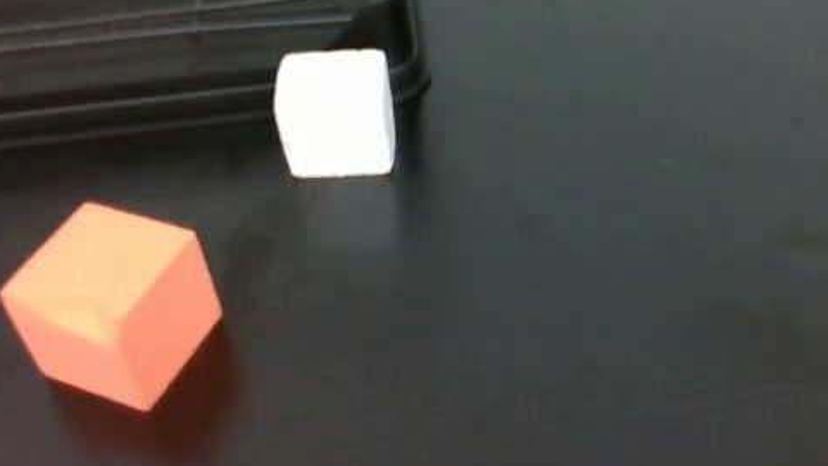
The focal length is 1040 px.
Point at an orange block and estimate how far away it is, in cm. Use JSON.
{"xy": [114, 302], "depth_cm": 28.9}
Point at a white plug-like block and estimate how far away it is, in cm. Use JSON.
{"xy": [332, 95], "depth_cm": 36.5}
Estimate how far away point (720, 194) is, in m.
0.370
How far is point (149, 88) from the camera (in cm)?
39.1
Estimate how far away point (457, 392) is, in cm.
30.7
